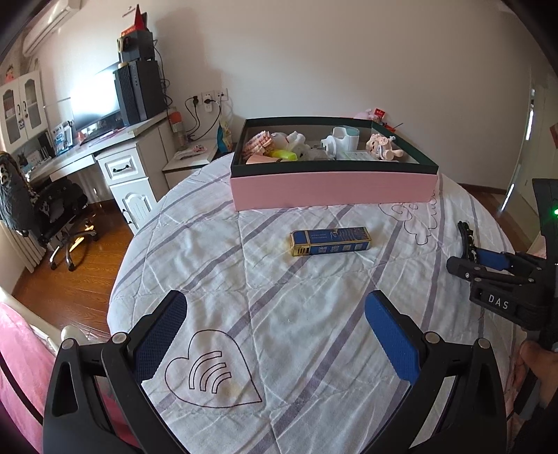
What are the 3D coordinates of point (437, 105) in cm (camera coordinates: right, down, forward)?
(132.3, -100.6, 113.7)

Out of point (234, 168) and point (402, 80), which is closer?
point (234, 168)

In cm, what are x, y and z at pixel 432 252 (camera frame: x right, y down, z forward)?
(17.6, 2.5, 18.9)

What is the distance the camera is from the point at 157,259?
0.649ft

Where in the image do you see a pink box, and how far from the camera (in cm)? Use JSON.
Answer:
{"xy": [331, 185], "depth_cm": 24.2}

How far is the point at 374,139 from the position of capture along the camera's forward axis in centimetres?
32.2

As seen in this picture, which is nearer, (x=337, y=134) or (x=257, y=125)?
(x=337, y=134)

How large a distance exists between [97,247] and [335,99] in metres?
2.053

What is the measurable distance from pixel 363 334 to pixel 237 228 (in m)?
0.164

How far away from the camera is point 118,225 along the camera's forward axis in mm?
1438

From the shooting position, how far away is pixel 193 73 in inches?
40.61

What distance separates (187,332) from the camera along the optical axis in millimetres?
141

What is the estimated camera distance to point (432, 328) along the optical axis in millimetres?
127

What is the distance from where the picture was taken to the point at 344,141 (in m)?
0.303

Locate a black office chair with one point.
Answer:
(42, 206)

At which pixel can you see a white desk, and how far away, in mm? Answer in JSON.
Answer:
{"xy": [115, 154], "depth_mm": 809}

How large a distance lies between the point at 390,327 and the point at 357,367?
64 millimetres

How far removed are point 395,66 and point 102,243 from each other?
2.555 m

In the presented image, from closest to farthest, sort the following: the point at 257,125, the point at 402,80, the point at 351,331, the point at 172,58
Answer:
the point at 351,331
the point at 257,125
the point at 172,58
the point at 402,80

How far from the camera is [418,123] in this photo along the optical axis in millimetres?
1263
